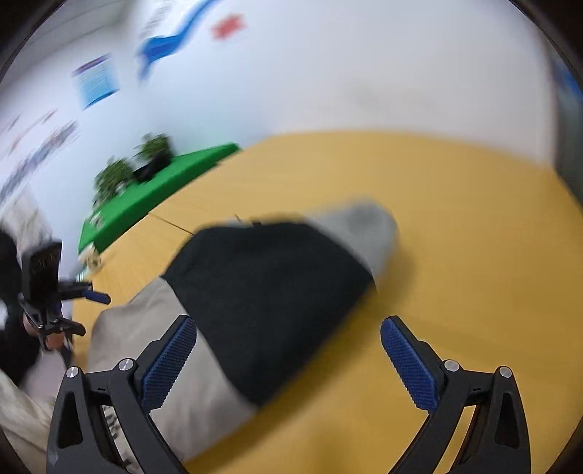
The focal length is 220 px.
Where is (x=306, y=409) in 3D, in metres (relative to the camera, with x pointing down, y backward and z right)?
(0.146, -0.169, 0.017)

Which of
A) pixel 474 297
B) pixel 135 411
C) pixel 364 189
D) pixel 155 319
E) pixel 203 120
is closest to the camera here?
pixel 135 411

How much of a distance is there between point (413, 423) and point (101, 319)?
0.521 m

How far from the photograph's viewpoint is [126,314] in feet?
1.041

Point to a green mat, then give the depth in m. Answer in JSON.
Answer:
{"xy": [157, 190], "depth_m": 1.103}

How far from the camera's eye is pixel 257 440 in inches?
5.95

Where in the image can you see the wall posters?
(96,80)

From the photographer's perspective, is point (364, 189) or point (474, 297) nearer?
point (474, 297)

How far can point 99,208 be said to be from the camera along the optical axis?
149.0 cm

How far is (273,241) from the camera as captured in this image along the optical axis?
0.275m

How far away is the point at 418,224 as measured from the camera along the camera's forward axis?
33.0 centimetres

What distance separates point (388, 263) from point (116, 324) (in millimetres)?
461

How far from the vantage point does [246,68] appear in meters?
0.919

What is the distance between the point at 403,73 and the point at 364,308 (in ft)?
2.809

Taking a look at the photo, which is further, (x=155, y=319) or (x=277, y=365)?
(x=155, y=319)

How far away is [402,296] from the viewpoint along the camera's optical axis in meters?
0.239

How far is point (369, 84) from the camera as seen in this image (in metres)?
0.669

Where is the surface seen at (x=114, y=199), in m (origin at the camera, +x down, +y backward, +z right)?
(-0.419, -1.412, -1.431)

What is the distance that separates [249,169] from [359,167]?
15.72 inches
